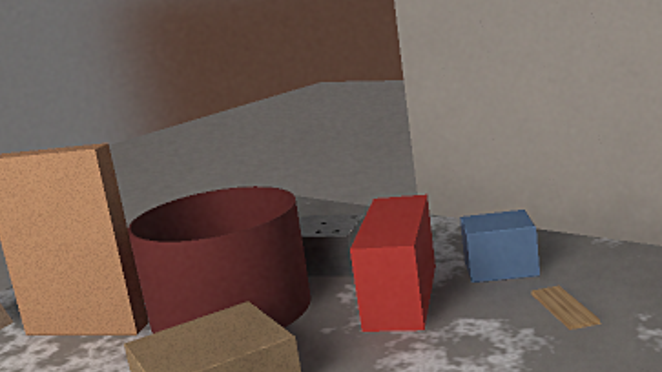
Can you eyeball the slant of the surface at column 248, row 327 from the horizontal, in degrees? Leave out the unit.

0

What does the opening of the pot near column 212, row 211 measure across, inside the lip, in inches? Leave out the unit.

5.4

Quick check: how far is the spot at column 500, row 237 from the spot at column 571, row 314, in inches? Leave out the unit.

3.7

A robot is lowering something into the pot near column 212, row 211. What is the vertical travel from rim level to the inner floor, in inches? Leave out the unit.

3.3

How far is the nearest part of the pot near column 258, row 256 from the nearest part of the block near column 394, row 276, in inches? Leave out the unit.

2.1

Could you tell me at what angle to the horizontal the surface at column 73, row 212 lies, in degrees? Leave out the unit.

90

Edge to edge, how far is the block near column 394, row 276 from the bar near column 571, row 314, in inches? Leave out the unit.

3.1

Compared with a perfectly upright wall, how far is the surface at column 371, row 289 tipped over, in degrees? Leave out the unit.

0

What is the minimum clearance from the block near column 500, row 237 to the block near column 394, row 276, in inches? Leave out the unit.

1.0

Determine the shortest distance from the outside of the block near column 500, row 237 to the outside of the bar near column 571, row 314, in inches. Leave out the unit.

1.2

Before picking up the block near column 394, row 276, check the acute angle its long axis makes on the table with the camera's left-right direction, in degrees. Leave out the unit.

79

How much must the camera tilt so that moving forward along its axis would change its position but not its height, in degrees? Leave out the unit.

15

